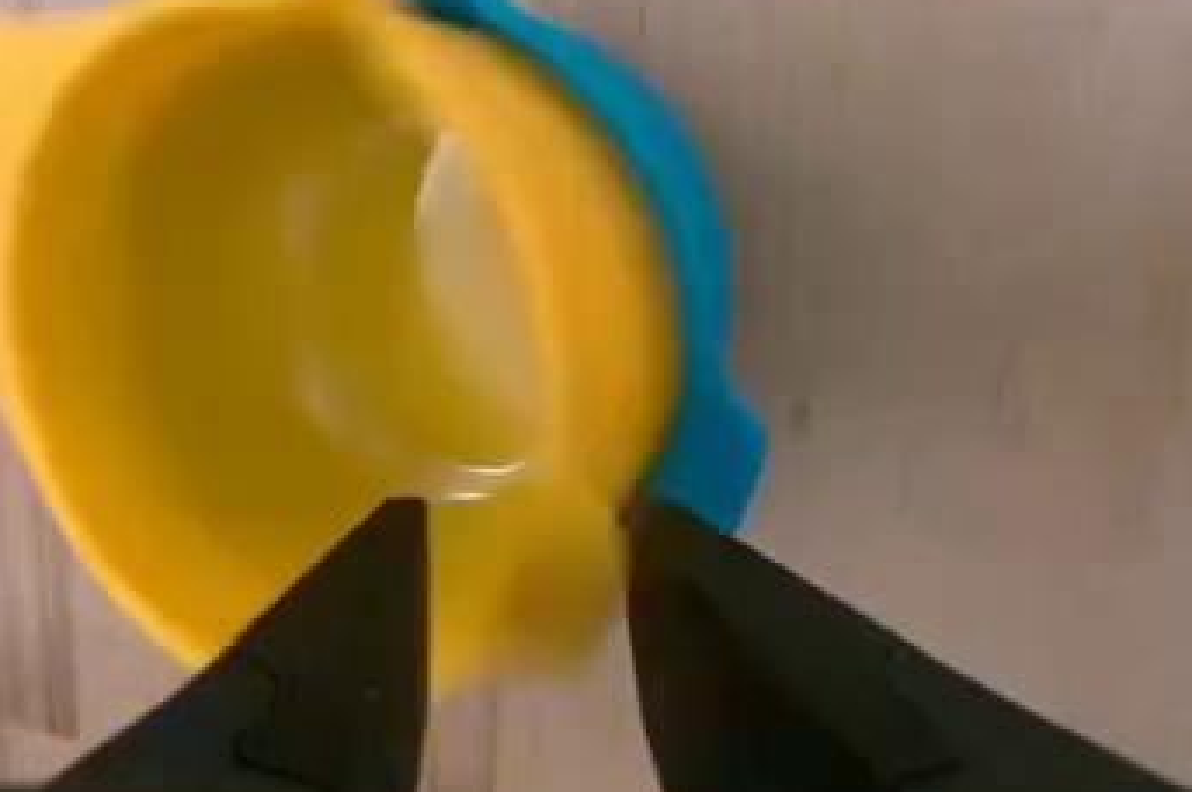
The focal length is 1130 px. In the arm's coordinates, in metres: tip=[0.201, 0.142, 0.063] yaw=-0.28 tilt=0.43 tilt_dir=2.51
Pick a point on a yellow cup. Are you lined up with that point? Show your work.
Yellow cup: pixel (258, 210)
Going straight down, the gripper lands at: (587, 506)
Offset right in the image ≈ -0.059 m
Offset up in the image ≈ 0.027 m
Image right, in the arm's axes = (cos(yaw), sin(yaw)) = (cos(-0.28), sin(-0.28)) = (0.961, -0.276)
Image up, in the arm's axes = (-sin(yaw), cos(yaw)) = (0.276, 0.961)
Move = offset right · image right + offset up · image up = -0.059 · (0.961, -0.276) + 0.027 · (0.276, 0.961) = (-0.049, 0.042) m
Goal = tip + move = (0.201, 0.142) + (-0.049, 0.042) = (0.152, 0.184) m
Length of the move = √((-0.049)² + 0.042²) = 0.065 m
Lined up (within 0.02 m)? 0.065 ≥ 0.02, so no
